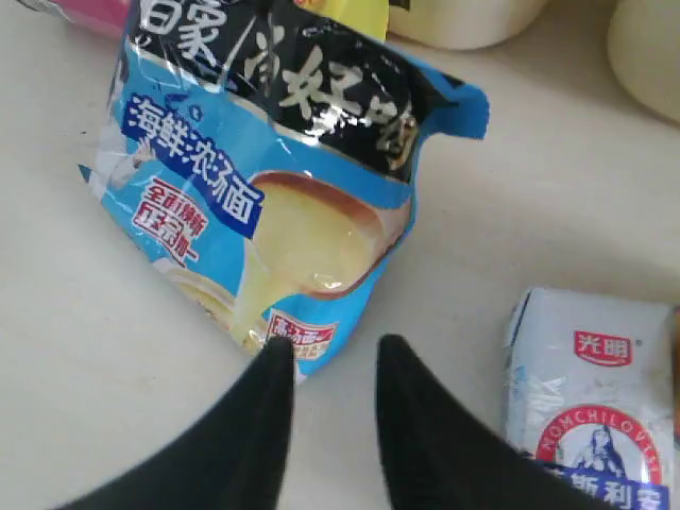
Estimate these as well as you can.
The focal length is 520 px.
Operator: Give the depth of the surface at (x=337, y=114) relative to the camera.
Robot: I'd say 17.5 cm.
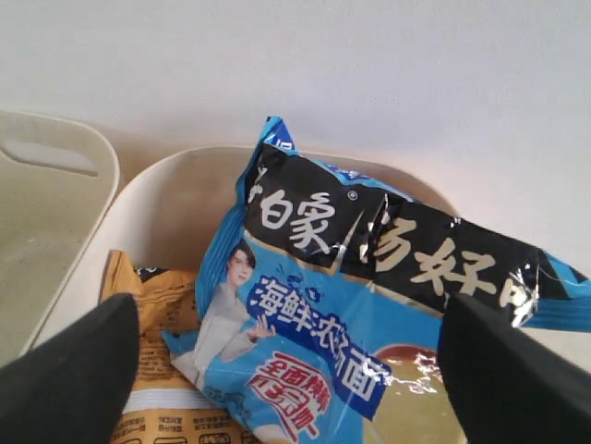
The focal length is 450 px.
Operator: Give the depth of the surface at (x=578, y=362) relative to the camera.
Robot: I'd say 30.1 cm.
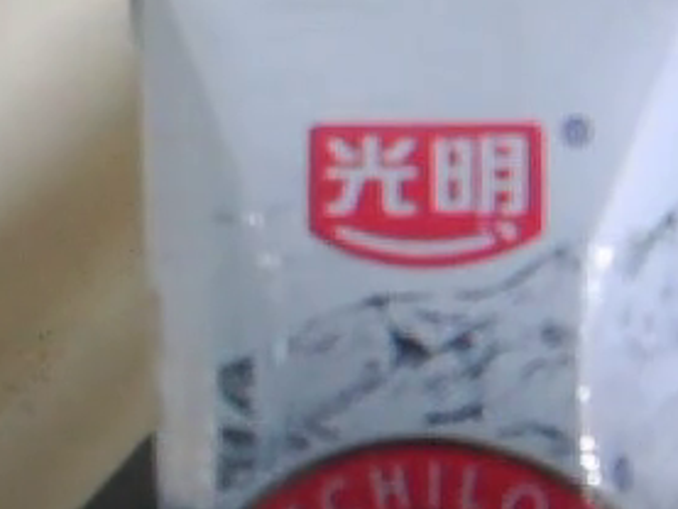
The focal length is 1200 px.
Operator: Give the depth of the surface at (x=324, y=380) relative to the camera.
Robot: I'd say 7.9 cm.
